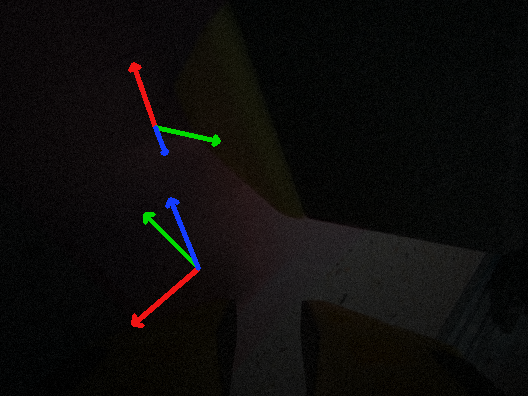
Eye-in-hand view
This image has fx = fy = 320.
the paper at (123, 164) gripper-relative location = left: 3.4 cm, up: 4.6 cm, forward: 0.1 cm
